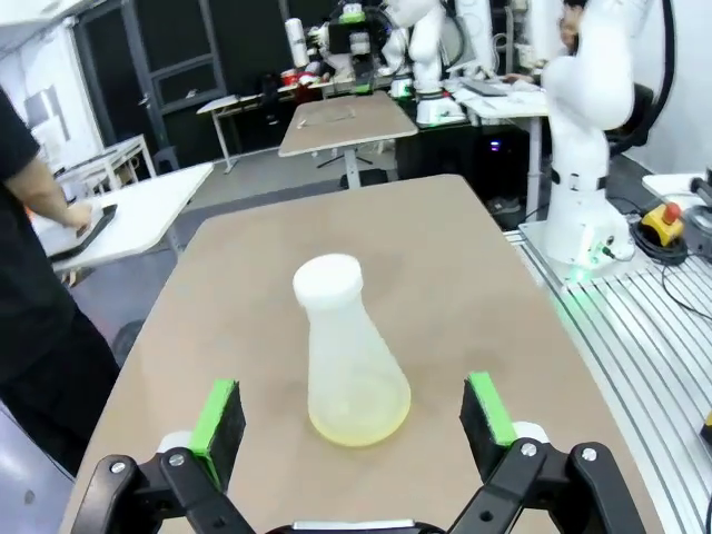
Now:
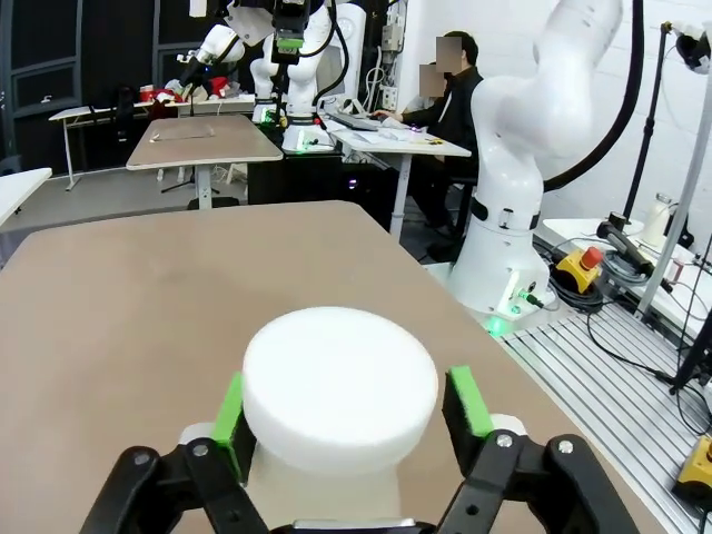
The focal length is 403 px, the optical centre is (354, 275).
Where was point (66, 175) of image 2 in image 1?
[222, 159]
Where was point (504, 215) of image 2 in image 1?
[572, 179]
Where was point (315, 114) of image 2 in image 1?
[443, 88]
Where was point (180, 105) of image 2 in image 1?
[323, 85]
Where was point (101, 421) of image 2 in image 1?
[262, 329]
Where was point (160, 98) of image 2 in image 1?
[303, 81]
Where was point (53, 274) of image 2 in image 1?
[228, 245]
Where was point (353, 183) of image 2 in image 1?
[495, 144]
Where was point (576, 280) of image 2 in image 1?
[659, 234]
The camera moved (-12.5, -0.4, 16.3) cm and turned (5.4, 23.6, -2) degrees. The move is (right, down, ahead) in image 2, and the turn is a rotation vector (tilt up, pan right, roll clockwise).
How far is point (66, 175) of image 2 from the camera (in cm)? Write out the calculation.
Match in image 1: (222, 159)
Lens distortion: too large to triangulate
Depth ~ 342.4 cm
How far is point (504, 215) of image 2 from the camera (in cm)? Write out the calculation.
Match in image 1: (572, 179)
Lens distortion: too large to triangulate
Depth ~ 59.0 cm
